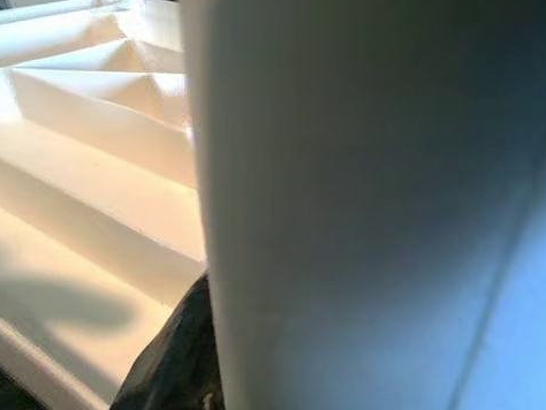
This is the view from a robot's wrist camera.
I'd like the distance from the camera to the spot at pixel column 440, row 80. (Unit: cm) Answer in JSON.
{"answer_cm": 4.4}

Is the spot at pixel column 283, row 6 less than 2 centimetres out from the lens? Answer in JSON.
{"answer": false}

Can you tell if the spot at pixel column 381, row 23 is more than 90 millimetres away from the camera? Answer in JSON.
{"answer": false}

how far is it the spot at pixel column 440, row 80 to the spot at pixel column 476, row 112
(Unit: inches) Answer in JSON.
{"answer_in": 0.2}

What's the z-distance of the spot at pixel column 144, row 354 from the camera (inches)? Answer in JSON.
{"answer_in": 2.7}

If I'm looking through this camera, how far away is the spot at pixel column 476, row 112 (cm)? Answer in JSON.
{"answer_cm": 4.4}

